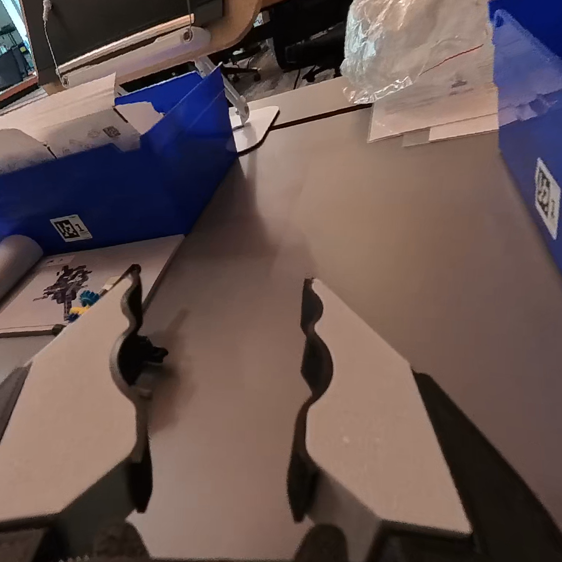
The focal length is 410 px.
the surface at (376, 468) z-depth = 70 millimetres
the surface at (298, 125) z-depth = 561 millimetres
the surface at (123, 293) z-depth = 113 millimetres
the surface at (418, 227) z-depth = 311 millimetres
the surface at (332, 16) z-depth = 2008 millimetres
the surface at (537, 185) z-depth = 265 millimetres
